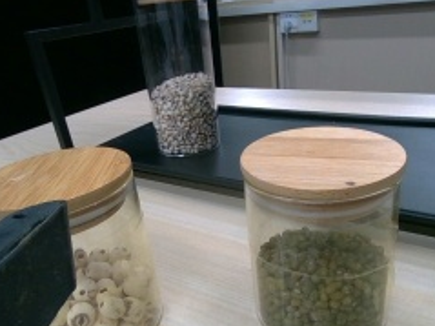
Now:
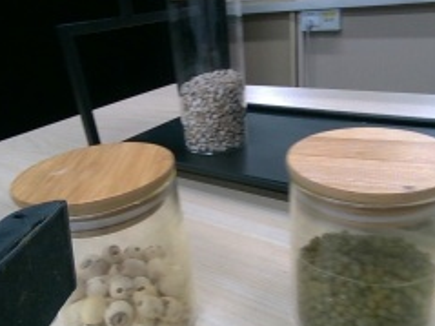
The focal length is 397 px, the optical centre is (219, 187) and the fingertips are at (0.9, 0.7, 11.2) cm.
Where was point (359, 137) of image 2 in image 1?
[311, 136]
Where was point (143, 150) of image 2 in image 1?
[103, 154]
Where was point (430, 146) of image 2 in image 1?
[377, 143]
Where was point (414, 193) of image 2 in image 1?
[356, 189]
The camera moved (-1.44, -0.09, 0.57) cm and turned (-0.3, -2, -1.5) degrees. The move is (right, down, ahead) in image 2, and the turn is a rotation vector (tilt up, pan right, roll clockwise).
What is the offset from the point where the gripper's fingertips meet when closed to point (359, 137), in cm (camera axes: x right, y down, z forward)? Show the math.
In image 1: (311, 136)
Lens distortion: small
Corrected for the turn = (311, 136) rotated by (0.3, 2, 1.5) degrees = (327, 136)
Parallax in x = 327 - 359 = -32 px
Pixels from centre = 327 - 219 = 108 px
Depth = (focal length * move right - pixels from centre * move ahead) / parallax = (397 * (-1.44) - 108 * 0.57) / (-32) = (-571.68 - 61.56) / (-32) = -633.24 / (-32) = 19.8 cm
Right of the camera = (x - centre x) * depth / focal length = (359 - 219) * 19.8 / 397 = 7.0 cm
Down from the camera = (y - centre y) * depth / focal length = (137 - 187) * 19.8 / 397 = -2.5 cm
From the fingertips = (right, down, depth) - fingertips = (7.0, -2.5, 19.8) - (0.9, 0.7, 11.2) = (6.1, -3.2, 8.6) cm
Between the fingers? no
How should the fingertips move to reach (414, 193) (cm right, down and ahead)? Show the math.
In image 1: (356, 189)
Lens distortion: small
Corrected for the turn = (356, 189) rotated by (0.3, 2, 1.5) degrees = (372, 191)
Parallax in x = 372 - 414 = -42 px
Pixels from centre = 372 - 219 = 153 px
Depth = (focal length * move right - pixels from centre * move ahead) / parallax = (397 * (-1.44) - 153 * 0.57) / (-42) = (-571.68 - 87.21) / (-42) = -658.89 / (-42) = 15.7 cm
Right of the camera = (x - centre x) * depth / focal length = (414 - 219) * 15.7 / 397 = 7.7 cm
Down from the camera = (y - centre y) * depth / focal length = (193 - 187) * 15.7 / 397 = 0.2 cm
From the fingertips = (right, down, depth) - fingertips = (7.7, 0.2, 15.7) - (0.9, 0.7, 11.2) = (6.8, -0.5, 4.5) cm
Between the fingers? no
